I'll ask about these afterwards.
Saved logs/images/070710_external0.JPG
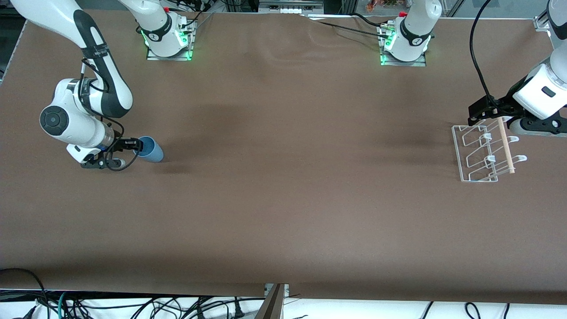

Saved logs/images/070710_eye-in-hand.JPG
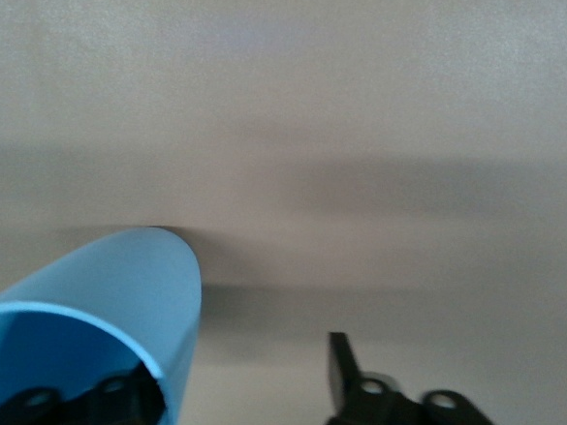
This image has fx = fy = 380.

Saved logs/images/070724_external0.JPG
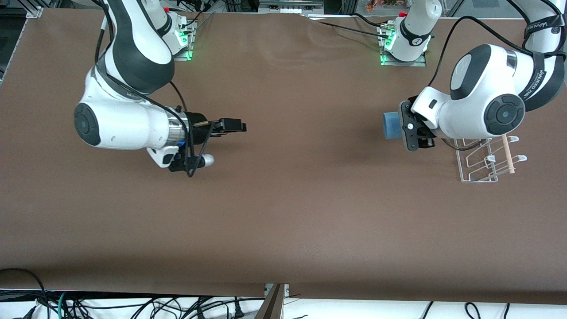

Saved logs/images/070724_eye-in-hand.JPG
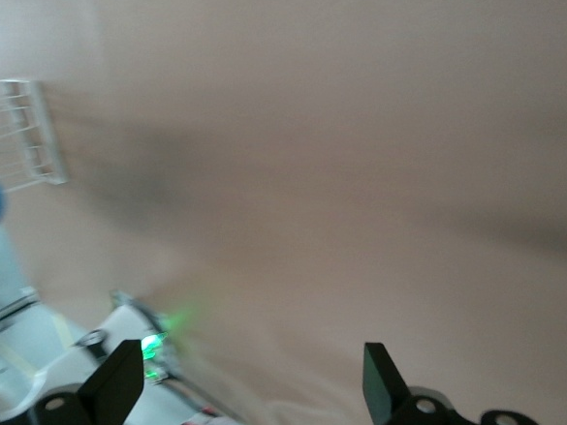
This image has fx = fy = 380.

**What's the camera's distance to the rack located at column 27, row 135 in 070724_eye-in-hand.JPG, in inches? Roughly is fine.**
Depth: 35 inches.

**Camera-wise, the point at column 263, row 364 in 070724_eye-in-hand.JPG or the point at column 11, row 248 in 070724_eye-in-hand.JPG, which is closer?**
That would be the point at column 263, row 364 in 070724_eye-in-hand.JPG.

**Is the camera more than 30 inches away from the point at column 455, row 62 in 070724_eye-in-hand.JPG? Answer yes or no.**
No.

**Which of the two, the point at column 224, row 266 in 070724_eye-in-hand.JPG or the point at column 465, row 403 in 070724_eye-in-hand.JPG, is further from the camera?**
Probably the point at column 224, row 266 in 070724_eye-in-hand.JPG.

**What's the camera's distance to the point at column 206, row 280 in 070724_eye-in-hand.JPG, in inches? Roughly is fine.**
The camera is 28 inches from the point at column 206, row 280 in 070724_eye-in-hand.JPG.

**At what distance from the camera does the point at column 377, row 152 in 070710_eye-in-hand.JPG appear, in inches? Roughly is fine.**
The camera is 8 inches from the point at column 377, row 152 in 070710_eye-in-hand.JPG.

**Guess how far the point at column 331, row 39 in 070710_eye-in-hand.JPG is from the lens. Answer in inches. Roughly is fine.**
Its depth is about 7 inches.

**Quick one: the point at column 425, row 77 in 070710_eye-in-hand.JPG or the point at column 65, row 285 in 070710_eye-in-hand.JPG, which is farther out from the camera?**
The point at column 425, row 77 in 070710_eye-in-hand.JPG is the more distant one.

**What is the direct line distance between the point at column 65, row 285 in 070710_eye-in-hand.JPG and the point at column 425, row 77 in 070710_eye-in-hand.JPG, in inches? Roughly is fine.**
I'd say 7 inches.

